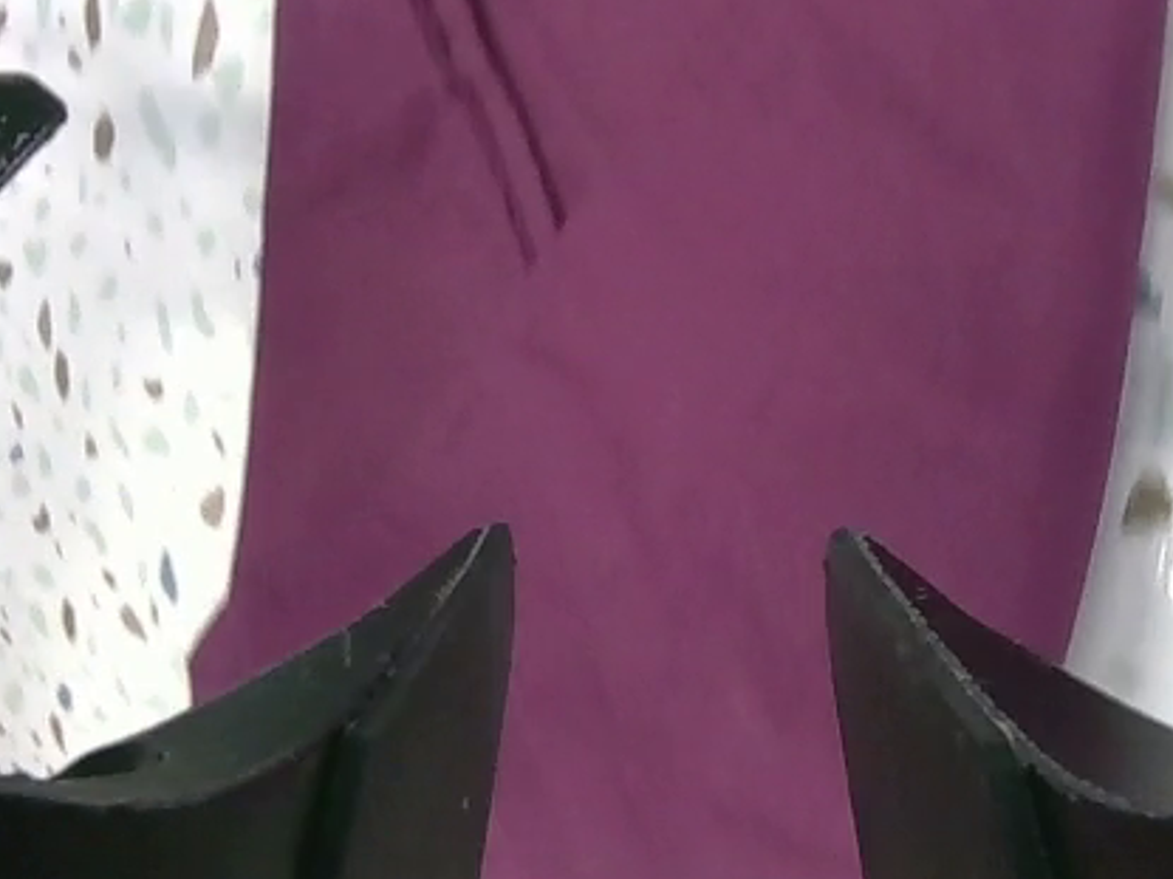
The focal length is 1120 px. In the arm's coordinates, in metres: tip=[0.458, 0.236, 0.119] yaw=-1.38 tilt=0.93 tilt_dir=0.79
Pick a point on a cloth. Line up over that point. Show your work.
Cloth: at (713, 148)
Where the gripper would land: (965, 447)
Offset right in the image ≈ -0.060 m
Offset up in the image ≈ 0.063 m
Image right, in the arm's axes = (cos(yaw), sin(yaw)) = (cos(-1.38), sin(-1.38)) = (0.190, -0.982)
Image up, in the arm's axes = (-sin(yaw), cos(yaw)) = (0.982, 0.190)
Move = offset right × image right + offset up × image up = -0.060 × (0.190, -0.982) + 0.063 × (0.982, 0.190) = (0.050, 0.071) m
New position = tip + move = (0.458, 0.236) + (0.050, 0.071) = (0.508, 0.307) m
Distance to move = √(0.050² + 0.071²) = 0.087 m
Lined up before moving (within 0.02 m)? 0.087 ≥ 0.02, so no
